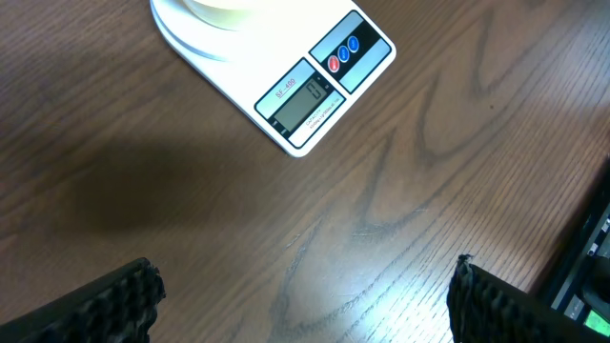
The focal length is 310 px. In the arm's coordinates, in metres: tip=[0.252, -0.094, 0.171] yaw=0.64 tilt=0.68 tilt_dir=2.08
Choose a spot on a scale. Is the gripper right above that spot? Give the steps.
Scale: pixel (296, 86)
Where the gripper would land: (283, 253)
Gap right in the picture ≈ 0.007 m
Gap up in the picture ≈ 0.147 m
Picture right, in the arm's axes = (cos(yaw), sin(yaw)) = (cos(0.64), sin(0.64)) = (0.802, 0.597)
Picture up, in the arm's axes = (-sin(yaw), cos(yaw)) = (-0.597, 0.802)
Move = gap right × picture right + gap up × picture up = 0.007 × (0.802, 0.597) + 0.147 × (-0.597, 0.802) = (-0.082, 0.122) m
Target = tip + move = (0.252, -0.094) + (-0.082, 0.122) = (0.170, 0.028) m
Length of the move = √((-0.082)² + 0.122²) = 0.147 m
Lined up (within 0.02 m)? 0.147 ≥ 0.02, so no
